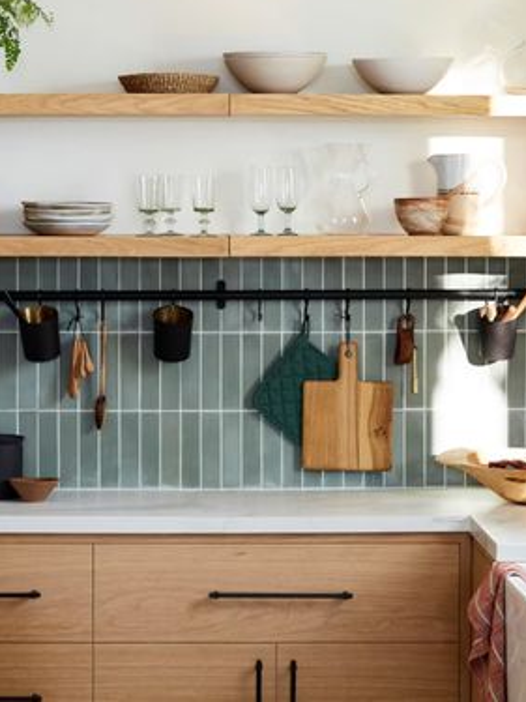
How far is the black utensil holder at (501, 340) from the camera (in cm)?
412.9
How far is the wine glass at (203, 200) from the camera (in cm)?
406.6
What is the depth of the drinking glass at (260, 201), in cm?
408.6
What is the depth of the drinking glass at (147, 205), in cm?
405.9
